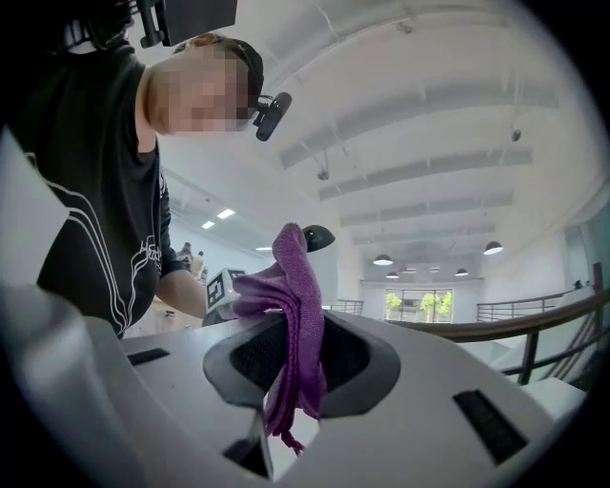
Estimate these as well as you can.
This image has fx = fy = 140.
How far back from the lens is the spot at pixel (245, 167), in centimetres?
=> Roughly 260.3 cm.
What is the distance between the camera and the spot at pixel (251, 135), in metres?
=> Roughly 2.336 m.
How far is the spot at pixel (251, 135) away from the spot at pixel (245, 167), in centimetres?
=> Roughly 63.7 cm.
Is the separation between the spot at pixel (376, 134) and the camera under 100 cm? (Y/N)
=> N.
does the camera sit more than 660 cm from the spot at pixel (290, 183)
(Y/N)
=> N.
